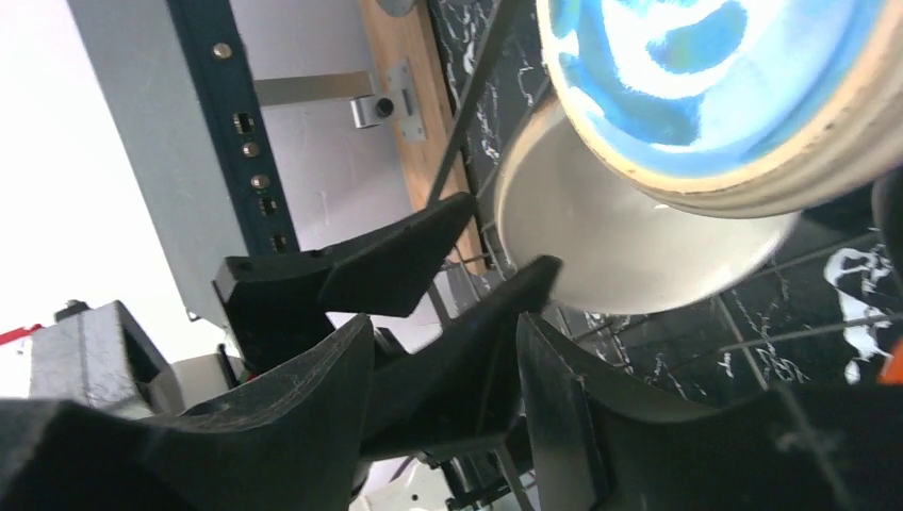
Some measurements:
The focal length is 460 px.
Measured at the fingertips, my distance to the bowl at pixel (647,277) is 0.09 metres.
